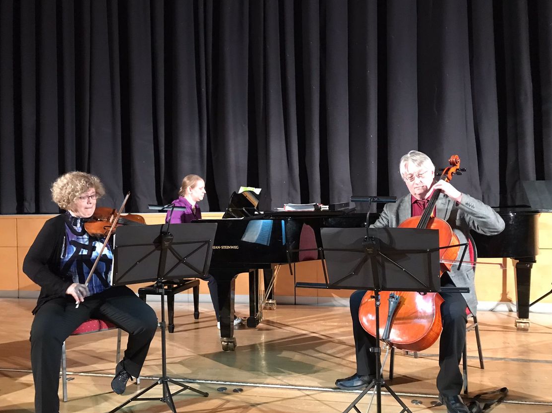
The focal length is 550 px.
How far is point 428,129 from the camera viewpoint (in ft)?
15.6

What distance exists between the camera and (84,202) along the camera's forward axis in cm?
266

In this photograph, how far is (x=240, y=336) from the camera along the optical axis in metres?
3.83

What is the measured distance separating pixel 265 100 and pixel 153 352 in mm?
2615

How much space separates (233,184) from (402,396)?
2.94 m

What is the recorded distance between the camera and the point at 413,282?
206cm

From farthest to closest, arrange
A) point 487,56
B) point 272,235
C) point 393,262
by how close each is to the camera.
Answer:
1. point 487,56
2. point 272,235
3. point 393,262

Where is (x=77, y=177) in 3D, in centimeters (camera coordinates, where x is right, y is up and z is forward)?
(-96, 14, 267)

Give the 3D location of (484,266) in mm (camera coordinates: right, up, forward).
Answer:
(1751, -507, 4577)

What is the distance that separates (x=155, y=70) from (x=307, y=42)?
1528 millimetres

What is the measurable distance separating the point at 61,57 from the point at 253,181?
2400 mm

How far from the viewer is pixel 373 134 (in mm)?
4834

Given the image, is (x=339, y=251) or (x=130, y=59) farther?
(x=130, y=59)

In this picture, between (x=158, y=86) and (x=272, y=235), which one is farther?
(x=158, y=86)

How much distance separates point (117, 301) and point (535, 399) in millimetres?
2045

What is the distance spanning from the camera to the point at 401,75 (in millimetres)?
4755

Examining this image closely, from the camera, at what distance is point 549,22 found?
4.46 metres

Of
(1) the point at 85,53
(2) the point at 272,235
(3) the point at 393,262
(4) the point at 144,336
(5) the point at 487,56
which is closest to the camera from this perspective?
(3) the point at 393,262

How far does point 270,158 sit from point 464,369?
2.85 metres

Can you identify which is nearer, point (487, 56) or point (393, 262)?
point (393, 262)

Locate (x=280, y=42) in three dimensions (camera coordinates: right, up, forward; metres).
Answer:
(0.04, 1.53, 5.15)

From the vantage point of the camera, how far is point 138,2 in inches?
211

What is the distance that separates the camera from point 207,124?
535 centimetres
